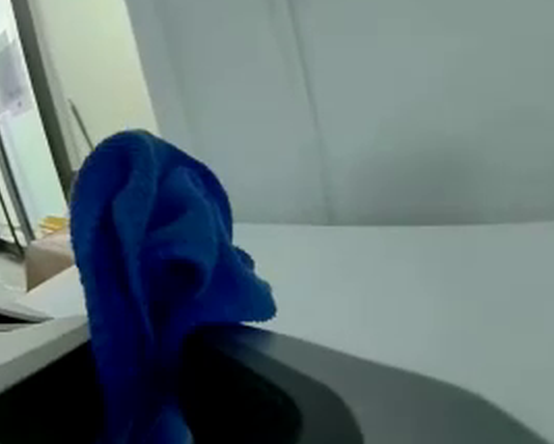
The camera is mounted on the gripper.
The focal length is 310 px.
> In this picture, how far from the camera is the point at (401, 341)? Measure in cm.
31.5 cm
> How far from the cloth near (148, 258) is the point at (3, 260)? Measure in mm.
3006 mm
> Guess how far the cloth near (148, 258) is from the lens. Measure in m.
0.078 m
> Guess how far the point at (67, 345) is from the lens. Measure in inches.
2.7 in
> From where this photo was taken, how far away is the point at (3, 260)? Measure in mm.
2031 mm
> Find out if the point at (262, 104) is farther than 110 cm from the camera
nope
